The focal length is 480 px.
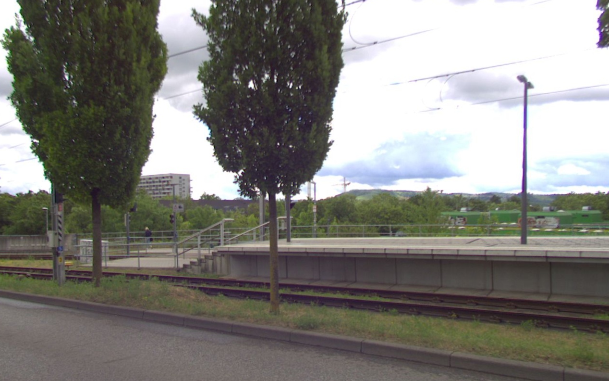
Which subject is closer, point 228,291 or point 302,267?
point 228,291

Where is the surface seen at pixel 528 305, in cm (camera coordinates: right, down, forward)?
(456, 230, 1033)

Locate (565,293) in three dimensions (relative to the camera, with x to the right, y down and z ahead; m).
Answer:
(5.64, 2.20, 11.08)

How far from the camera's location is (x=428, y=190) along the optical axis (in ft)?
101

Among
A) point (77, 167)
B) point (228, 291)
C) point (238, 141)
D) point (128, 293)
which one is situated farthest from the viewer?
point (228, 291)

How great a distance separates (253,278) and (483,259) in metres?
6.81

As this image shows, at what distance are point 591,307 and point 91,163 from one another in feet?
35.2

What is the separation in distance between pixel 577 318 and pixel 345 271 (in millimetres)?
6471

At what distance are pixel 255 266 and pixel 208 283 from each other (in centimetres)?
167

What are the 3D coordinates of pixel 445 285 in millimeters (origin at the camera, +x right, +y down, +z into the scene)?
(3547, 2356, 12538)

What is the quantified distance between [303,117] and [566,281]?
736 centimetres

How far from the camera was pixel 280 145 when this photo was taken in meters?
7.68

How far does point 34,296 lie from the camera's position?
9.71 m

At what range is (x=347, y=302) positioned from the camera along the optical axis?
1070 cm

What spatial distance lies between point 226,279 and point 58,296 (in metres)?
5.91

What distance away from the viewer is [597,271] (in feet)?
35.9

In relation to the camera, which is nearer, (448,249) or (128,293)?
(128,293)

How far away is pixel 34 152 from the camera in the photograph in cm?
1082

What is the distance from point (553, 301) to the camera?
1009 centimetres

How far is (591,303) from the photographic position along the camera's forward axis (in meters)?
9.74

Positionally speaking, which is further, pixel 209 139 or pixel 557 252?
pixel 557 252

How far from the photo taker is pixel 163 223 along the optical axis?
4535cm

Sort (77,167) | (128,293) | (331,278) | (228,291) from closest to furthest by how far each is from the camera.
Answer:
(128,293), (77,167), (228,291), (331,278)
